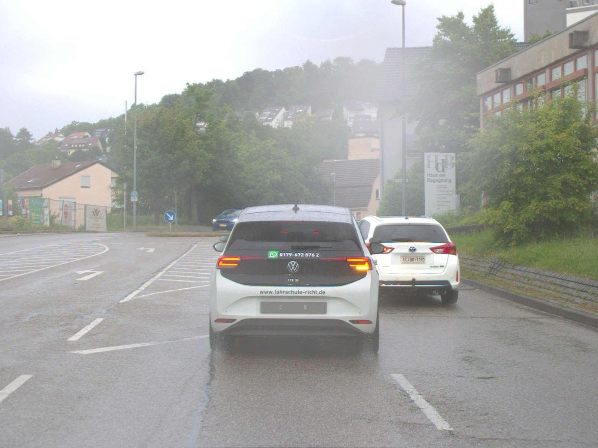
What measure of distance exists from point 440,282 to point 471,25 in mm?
38683

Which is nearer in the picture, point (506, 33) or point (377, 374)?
point (377, 374)

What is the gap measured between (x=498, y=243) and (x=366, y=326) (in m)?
18.5

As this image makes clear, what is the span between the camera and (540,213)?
27733mm

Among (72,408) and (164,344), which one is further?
(164,344)

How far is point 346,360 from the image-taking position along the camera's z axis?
40.9ft

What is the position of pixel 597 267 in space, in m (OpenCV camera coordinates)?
(4.79, 0.70, 20.61)

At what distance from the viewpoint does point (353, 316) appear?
12387mm

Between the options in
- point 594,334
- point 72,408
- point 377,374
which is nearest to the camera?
point 72,408

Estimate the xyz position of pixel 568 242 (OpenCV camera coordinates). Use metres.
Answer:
(5.64, 0.39, 26.86)

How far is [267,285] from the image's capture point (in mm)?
12536

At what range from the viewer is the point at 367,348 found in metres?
12.4

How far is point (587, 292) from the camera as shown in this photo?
19808 mm

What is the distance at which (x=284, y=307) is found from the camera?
1235 centimetres

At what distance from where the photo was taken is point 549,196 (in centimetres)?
2790

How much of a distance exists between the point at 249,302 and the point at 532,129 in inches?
638

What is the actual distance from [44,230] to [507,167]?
142 feet

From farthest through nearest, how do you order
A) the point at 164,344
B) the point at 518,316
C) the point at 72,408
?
the point at 518,316
the point at 164,344
the point at 72,408

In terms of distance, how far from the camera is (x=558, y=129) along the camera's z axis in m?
27.4

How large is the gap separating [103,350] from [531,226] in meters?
16.2

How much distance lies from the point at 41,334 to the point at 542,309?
853 centimetres

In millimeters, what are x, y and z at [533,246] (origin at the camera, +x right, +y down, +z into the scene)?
(5024, 483, 27526)

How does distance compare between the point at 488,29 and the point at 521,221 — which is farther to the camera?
the point at 488,29
